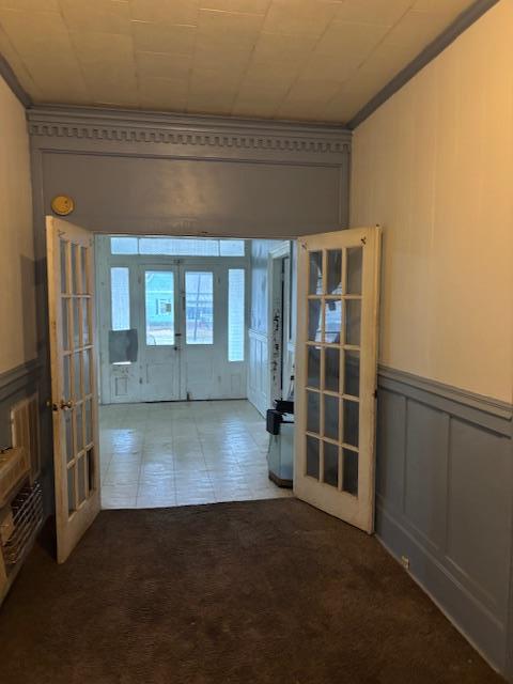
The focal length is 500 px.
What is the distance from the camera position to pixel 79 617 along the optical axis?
2.42 m

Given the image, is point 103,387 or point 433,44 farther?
point 103,387

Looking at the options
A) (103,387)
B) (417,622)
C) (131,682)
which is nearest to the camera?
(131,682)

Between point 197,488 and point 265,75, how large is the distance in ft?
9.68

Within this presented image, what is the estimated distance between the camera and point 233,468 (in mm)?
4473

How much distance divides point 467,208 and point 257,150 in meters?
1.81

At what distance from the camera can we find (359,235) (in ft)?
10.2

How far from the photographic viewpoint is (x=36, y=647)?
2213mm

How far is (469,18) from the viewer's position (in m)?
2.21

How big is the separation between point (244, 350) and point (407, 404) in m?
4.68

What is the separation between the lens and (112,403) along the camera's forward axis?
7.16 meters

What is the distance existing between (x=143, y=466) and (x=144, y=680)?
258cm

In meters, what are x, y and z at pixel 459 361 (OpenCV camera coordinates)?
(0.94, 0.09, 2.34)

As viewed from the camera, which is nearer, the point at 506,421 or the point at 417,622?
the point at 506,421

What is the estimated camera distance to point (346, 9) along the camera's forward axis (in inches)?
86.3

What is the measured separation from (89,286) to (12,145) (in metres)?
0.94

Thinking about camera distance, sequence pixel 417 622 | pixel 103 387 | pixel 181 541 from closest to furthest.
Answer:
pixel 417 622, pixel 181 541, pixel 103 387

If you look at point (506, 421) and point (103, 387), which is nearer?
point (506, 421)

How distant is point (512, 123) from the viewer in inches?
78.2

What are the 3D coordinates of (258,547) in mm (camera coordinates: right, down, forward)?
(10, 1253, 3068)

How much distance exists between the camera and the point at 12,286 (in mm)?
2922

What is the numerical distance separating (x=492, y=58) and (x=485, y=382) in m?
1.35

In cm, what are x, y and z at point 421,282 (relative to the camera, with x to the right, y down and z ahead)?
(88, -32, 268)
